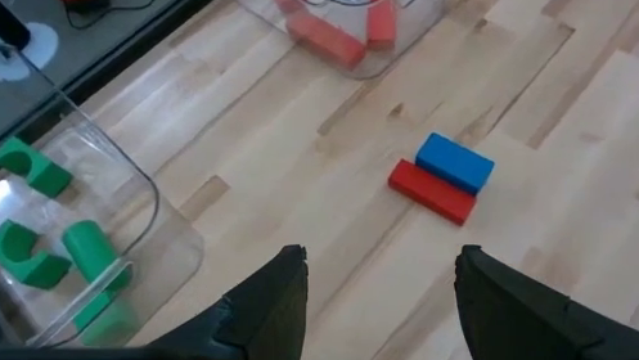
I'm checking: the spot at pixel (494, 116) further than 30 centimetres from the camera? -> yes
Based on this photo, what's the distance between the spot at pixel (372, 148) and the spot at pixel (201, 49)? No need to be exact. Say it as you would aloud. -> twenty-four centimetres
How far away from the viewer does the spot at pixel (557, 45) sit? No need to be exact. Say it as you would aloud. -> forty-two centimetres
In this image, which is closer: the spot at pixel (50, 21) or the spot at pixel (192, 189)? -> the spot at pixel (192, 189)
